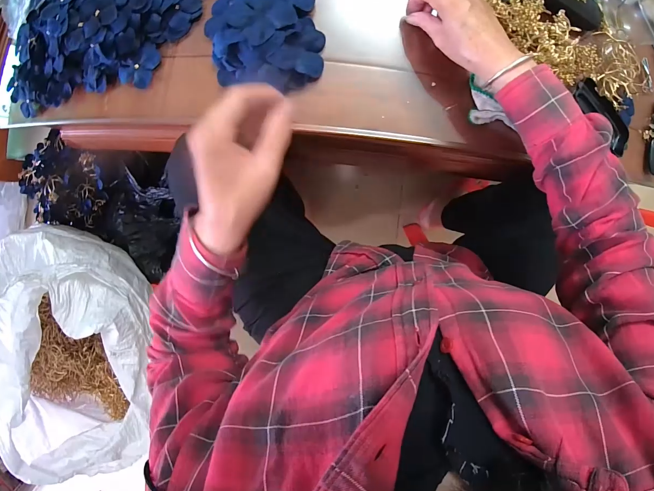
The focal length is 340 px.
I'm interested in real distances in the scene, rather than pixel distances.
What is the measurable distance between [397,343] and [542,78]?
0.823 ft

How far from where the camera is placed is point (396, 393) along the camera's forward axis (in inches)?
6.66

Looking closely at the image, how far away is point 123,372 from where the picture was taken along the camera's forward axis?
1.696 ft

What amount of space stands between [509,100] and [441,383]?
242 millimetres

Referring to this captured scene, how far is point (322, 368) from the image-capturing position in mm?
224

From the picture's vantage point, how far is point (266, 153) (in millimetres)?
245

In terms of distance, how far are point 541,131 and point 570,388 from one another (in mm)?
214

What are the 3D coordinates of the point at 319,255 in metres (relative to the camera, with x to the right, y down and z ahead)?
(-0.011, 0.013, 0.458)

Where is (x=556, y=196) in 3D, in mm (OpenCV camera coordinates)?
(219, -41, 264)

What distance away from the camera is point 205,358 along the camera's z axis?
0.315m

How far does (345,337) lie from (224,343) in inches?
6.89

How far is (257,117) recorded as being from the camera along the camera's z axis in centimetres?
23.8

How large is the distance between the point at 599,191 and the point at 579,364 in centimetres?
15.3

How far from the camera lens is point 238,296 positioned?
1.500 feet

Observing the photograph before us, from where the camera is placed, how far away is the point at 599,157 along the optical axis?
0.691 feet

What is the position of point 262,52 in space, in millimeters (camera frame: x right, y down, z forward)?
(-67, -180, 276)

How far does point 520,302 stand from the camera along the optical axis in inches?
9.05

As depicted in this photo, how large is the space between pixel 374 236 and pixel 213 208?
648 mm
